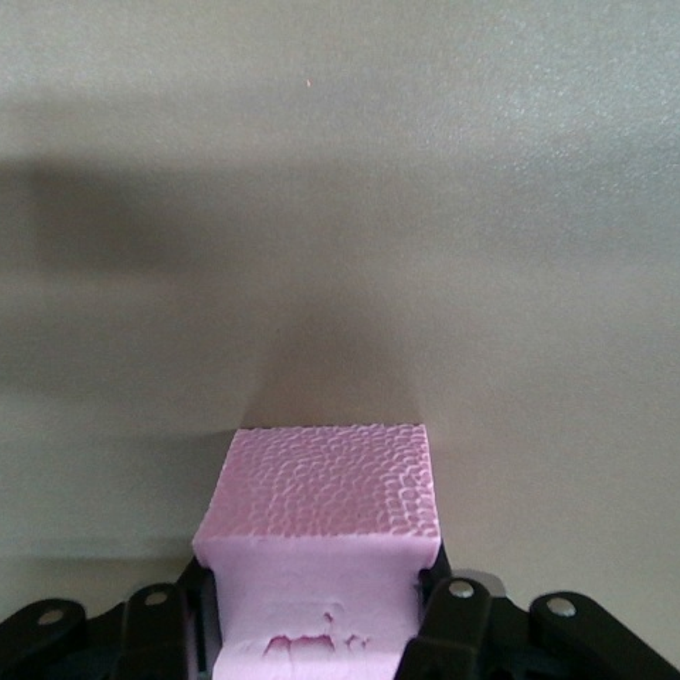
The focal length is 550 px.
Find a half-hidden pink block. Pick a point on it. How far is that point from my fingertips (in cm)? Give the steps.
Where the fingertips would meet: at (325, 541), depth ≈ 16.4 cm
Half-hidden pink block: at (319, 531), depth ≈ 12.7 cm
Forward = object depth - fingertip depth = 12.7 - 16.4 = -3.7 cm
Right of the fingertips ≈ 0.1 cm
Down from the fingertips ≈ -1.6 cm
Straight-line distance = √(forward² + right² + down²) = √((-3.7)² + 0.1² + (-1.6)²) = 4.0 cm
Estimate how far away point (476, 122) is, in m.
0.147
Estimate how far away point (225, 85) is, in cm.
14.6
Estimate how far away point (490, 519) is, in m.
0.186
